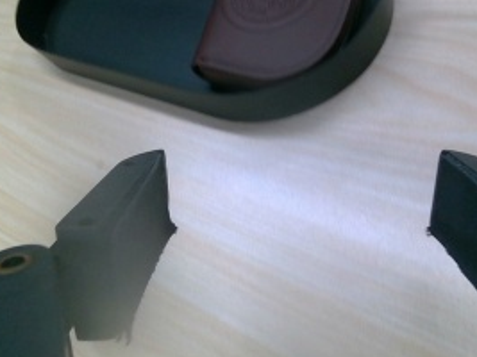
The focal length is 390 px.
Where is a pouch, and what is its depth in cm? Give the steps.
Location: (281, 2)
Endpoints: (211, 11), (354, 11)
Apparent size = 354 - 211 = 143 px
Real size ~ 8.2 cm
Depth = focal length * real size / apparent size = 390 * 8.2 / 143 = 22.4 cm
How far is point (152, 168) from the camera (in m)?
0.09
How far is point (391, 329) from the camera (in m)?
0.16
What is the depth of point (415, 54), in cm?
20.7
